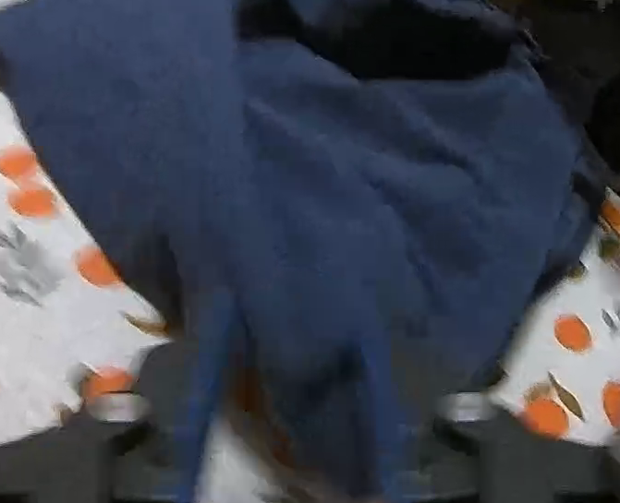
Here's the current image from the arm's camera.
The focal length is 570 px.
- Is the spot at pixel (x=500, y=142) more distant from the camera than 18 inches?
- No.
- Looking at this photo, what's the depth of the spot at pixel (x=344, y=357)? Roughly is fine. Don't use digits.
- Six inches.
- How far from the spot at pixel (x=344, y=357) is the spot at pixel (x=429, y=391)? Roughly is fine. Don't use digits.
- Three inches.
